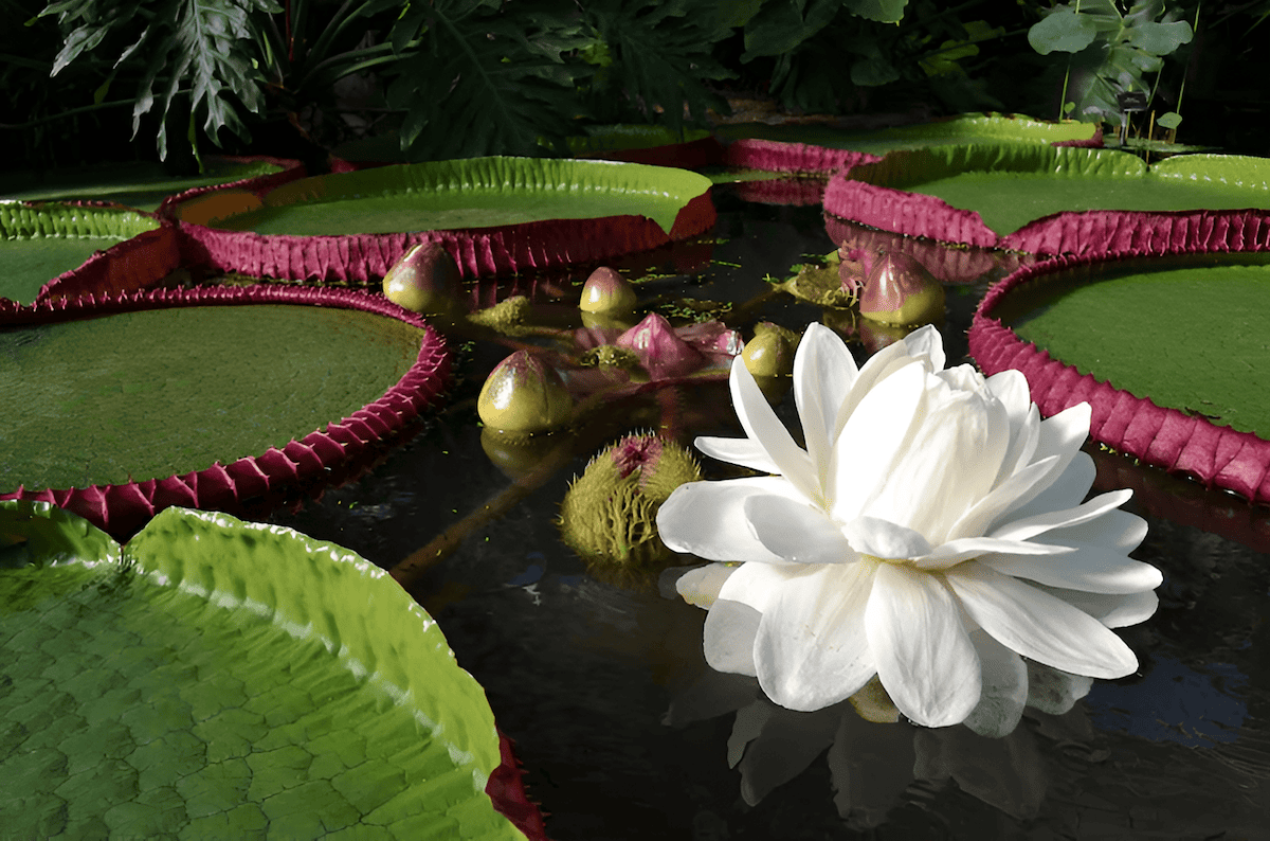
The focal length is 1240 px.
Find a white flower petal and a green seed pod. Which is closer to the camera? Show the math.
White flower petal: pixel (1039, 624), depth: about 64.9 cm
Green seed pod: pixel (624, 503), depth: about 83.2 cm
Comparison: 64.9 < 83.2
Closer: white flower petal
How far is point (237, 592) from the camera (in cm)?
73.2
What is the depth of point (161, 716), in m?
0.665
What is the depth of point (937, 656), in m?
0.634
